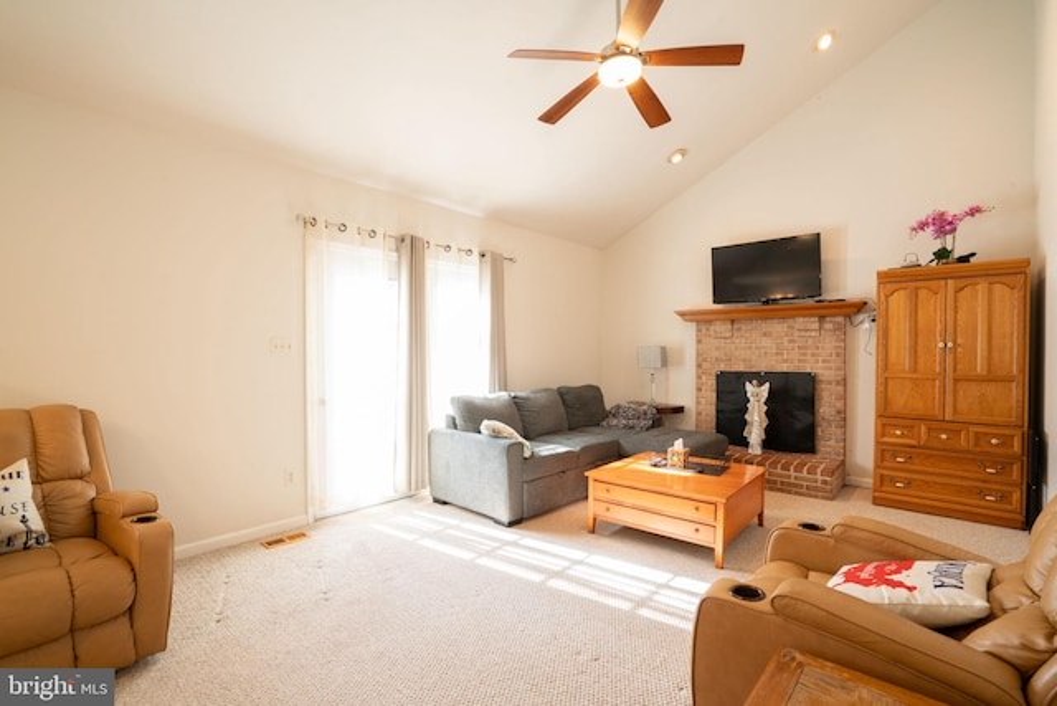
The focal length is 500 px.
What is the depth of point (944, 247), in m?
4.051
